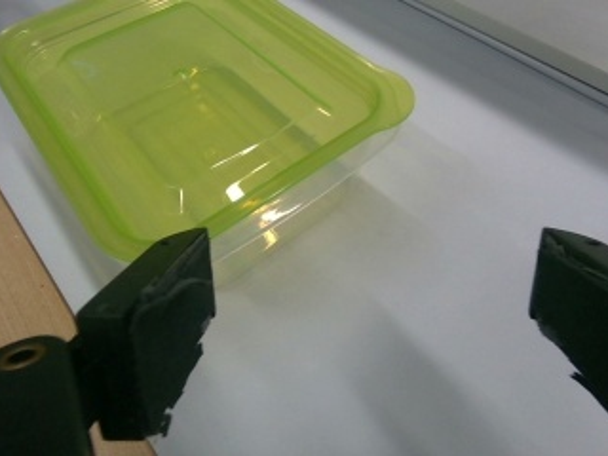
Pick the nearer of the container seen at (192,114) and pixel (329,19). The container seen at (192,114)
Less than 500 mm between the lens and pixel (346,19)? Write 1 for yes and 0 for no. 1
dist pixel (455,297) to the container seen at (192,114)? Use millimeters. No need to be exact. 157 mm
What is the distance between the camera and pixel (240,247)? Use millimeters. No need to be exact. 172 mm
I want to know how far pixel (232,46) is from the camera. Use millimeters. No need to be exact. 235 mm
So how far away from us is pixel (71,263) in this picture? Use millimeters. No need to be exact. 182 mm
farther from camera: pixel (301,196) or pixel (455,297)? Pixel (301,196)
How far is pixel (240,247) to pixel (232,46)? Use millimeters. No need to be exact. 128 mm
